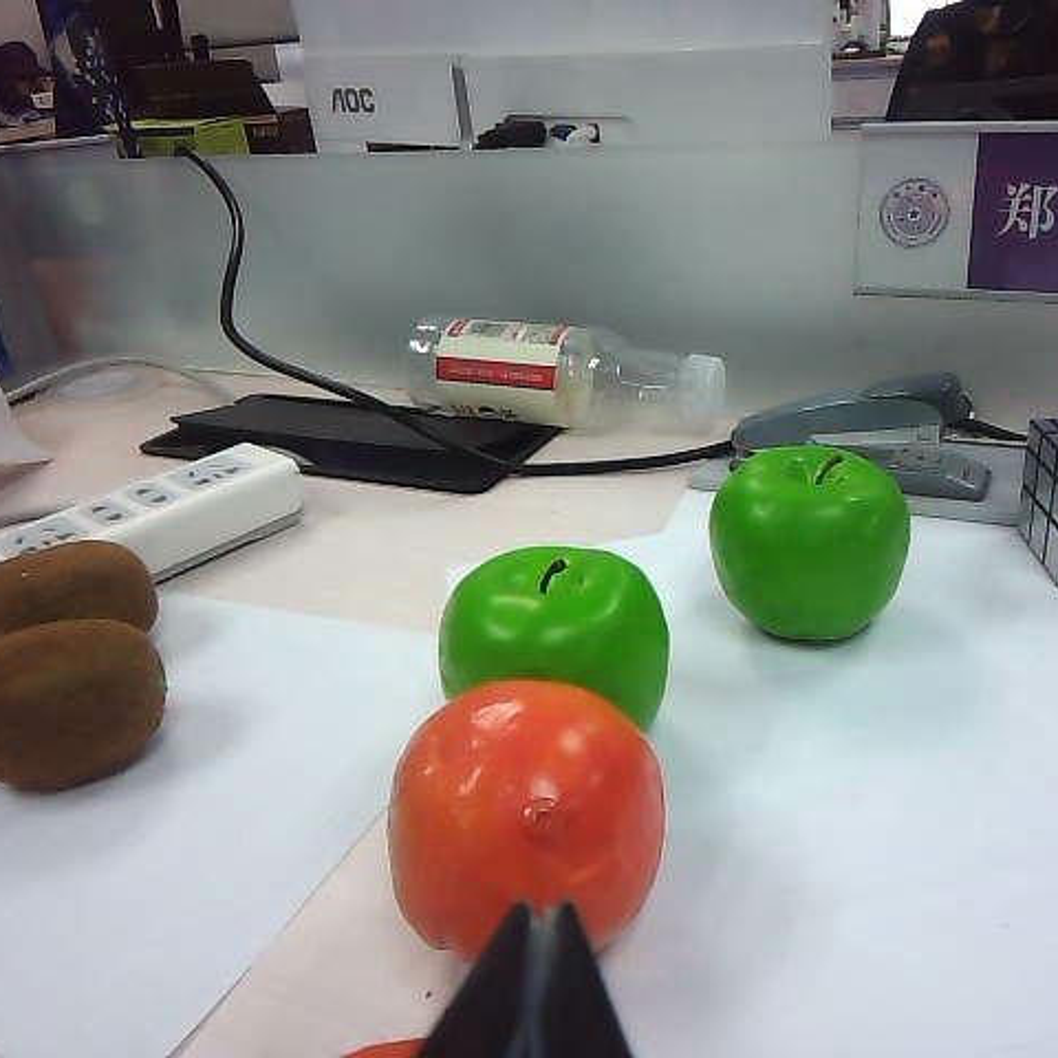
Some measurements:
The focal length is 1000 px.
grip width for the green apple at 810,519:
76 millimetres
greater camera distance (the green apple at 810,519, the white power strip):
The white power strip
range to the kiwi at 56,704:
350 millimetres
